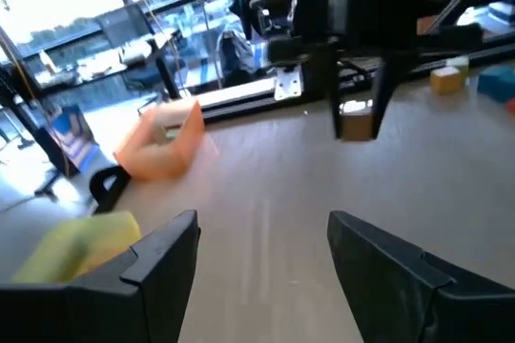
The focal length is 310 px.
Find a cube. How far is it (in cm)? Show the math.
Location: (446, 76)
Opposite edges: (447, 67), (447, 93)
Size in the image = 93 - 67 = 26 px
Physical size ≈ 4.1 cm
Depth = focal length × physical size / size in the image = 310 × 4.1 / 26 = 48.9 cm
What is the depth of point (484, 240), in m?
0.28
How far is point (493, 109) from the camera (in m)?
0.42
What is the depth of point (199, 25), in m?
3.05
